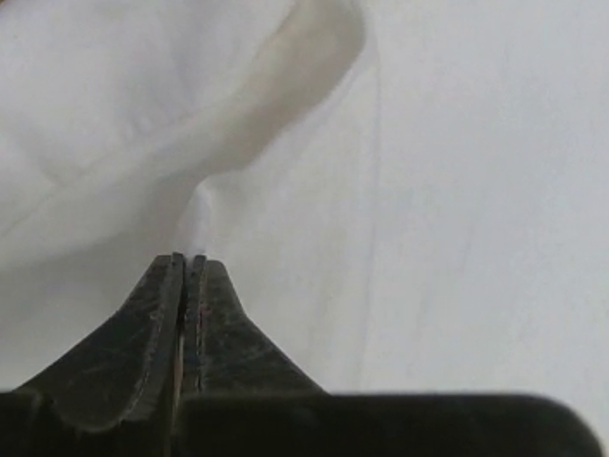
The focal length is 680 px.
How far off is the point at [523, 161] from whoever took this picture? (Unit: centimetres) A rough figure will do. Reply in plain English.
The range from the camera to the point at [523, 161] is 21 cm.
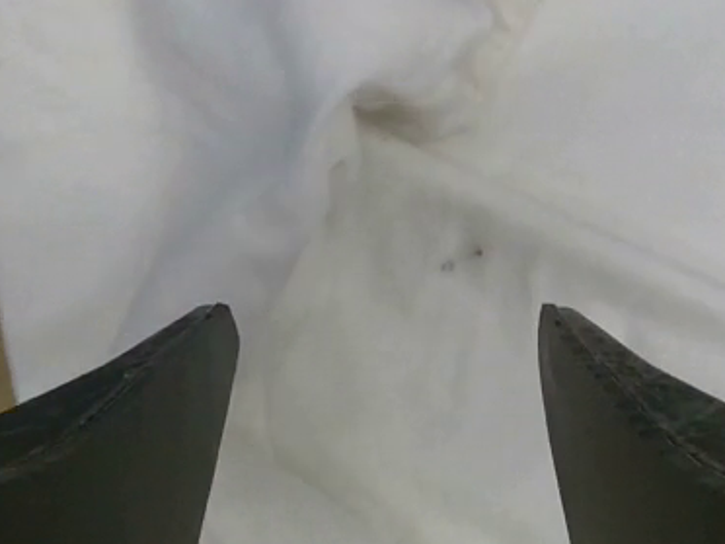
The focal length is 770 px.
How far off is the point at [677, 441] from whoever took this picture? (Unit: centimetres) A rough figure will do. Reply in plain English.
The range from the camera to the point at [677, 441] is 8 cm.
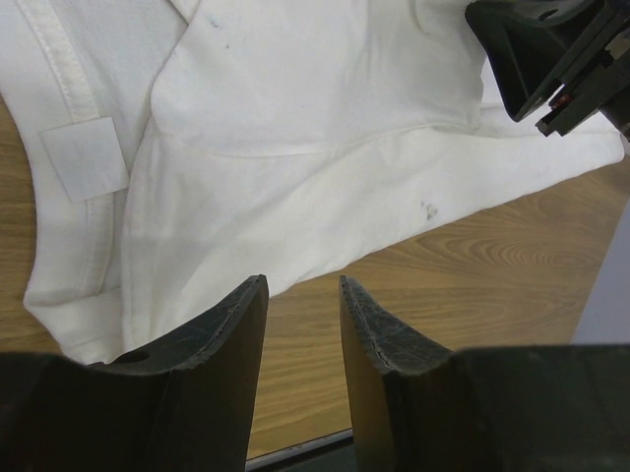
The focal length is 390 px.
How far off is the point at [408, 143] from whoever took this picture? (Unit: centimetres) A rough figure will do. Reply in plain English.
The range from the camera to the point at [408, 143] is 27 cm.
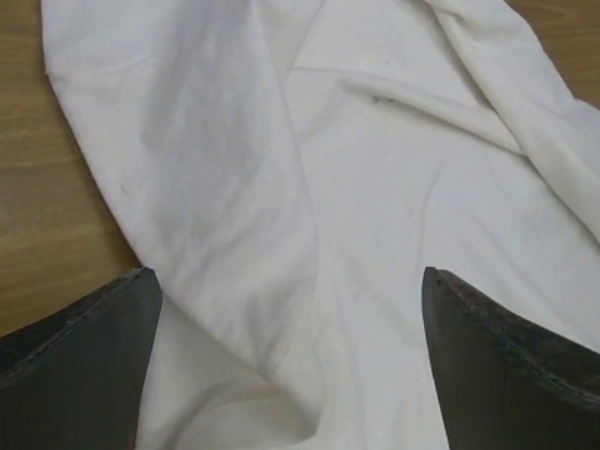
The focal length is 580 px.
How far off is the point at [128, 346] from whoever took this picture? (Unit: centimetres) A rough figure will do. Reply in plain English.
The range from the camera to the point at [128, 346] is 13 cm.
